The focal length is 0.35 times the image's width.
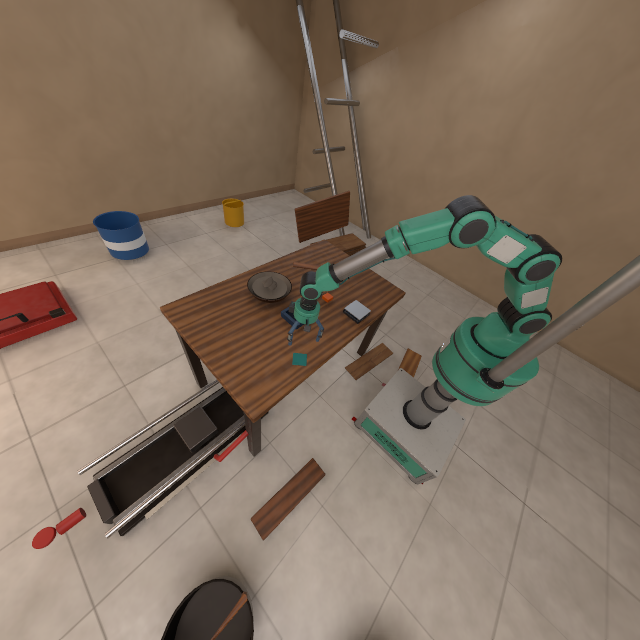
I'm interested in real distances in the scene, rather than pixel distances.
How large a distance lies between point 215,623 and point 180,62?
4.324 meters

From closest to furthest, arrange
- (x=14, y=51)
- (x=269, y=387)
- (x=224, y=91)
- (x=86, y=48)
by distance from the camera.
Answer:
(x=269, y=387), (x=14, y=51), (x=86, y=48), (x=224, y=91)

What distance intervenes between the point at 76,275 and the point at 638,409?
562.5 centimetres

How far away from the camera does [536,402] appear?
2313 millimetres

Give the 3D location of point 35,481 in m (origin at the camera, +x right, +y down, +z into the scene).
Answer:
(-1.559, 0.885, 1.367)

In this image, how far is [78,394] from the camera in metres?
1.692

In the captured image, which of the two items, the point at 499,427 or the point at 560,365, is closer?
the point at 499,427

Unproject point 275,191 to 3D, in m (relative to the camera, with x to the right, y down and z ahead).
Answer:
(-0.773, -2.233, 4.336)

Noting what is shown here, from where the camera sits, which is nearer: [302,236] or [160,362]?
[160,362]

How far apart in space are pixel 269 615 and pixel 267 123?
4822 millimetres

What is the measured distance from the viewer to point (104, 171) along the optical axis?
2595 millimetres

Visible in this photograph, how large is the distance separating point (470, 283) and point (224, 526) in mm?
3535

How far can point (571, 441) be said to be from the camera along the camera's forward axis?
2.104 m

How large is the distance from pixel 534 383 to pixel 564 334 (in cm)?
231.0

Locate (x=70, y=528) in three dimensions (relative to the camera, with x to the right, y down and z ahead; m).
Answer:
(-1.185, 0.990, 1.186)

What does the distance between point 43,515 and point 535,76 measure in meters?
4.587

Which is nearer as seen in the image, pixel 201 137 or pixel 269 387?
pixel 269 387

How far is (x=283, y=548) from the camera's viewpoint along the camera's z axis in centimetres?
136.0

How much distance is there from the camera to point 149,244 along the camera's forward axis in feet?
9.377

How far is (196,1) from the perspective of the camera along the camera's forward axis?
2.350 metres

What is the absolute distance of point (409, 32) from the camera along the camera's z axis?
2.554 metres

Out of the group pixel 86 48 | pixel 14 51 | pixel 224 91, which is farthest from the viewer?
pixel 224 91

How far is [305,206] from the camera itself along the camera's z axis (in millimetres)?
2804
